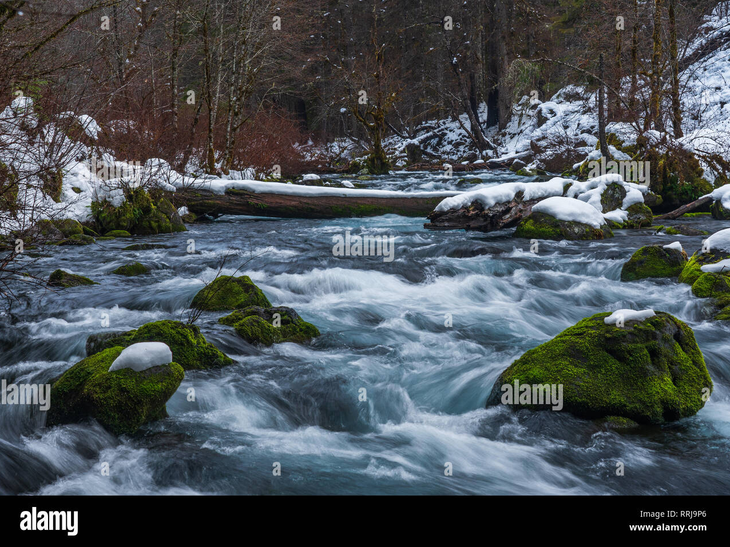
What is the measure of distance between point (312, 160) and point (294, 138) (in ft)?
10.4

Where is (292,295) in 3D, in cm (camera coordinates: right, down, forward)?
(-104, 31, 847)

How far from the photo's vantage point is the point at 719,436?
4308mm

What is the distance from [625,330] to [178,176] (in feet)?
35.6

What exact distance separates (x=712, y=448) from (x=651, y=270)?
16.6ft

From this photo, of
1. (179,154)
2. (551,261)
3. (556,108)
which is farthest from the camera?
(556,108)

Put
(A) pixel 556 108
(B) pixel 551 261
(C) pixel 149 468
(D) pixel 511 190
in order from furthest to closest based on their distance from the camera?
(A) pixel 556 108 → (D) pixel 511 190 → (B) pixel 551 261 → (C) pixel 149 468

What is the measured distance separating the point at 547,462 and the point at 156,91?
14971mm

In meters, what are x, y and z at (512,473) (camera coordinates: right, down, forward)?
(0.99, 1.35, 3.96)

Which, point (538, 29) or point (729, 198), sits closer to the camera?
point (729, 198)

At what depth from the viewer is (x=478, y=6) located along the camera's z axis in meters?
30.1

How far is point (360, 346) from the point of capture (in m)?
6.42

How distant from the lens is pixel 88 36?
39.4 ft

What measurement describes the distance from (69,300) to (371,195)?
8.29 metres

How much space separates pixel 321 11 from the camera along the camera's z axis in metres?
33.0

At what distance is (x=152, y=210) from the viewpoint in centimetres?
1224

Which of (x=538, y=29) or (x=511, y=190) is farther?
(x=538, y=29)

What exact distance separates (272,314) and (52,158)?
3.00 meters

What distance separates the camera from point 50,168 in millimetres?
5546

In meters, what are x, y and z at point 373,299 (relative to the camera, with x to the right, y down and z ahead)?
(0.12, 0.36, 8.26)

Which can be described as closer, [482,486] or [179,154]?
[482,486]

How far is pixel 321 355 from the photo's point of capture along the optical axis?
235 inches

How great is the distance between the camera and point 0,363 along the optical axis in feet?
17.9
